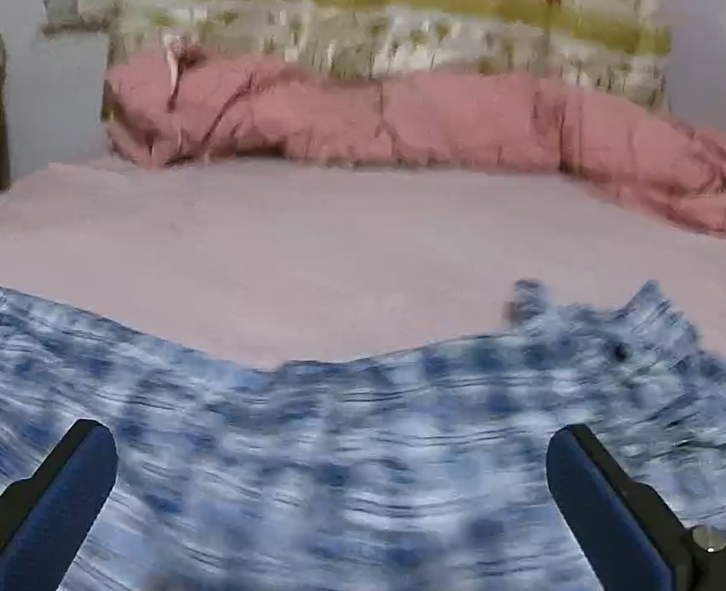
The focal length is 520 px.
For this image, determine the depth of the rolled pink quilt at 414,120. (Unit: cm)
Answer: That's 97.7 cm.
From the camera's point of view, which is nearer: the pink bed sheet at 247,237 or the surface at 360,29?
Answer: The nearer one is the pink bed sheet at 247,237.
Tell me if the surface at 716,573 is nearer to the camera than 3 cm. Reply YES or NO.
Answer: NO
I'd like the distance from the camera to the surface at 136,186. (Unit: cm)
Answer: I'd say 78.7 cm.
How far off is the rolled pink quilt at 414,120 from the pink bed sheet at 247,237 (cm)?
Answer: Best guess: 51.3 cm.
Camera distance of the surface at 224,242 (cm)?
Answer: I'd estimate 59.9 cm.
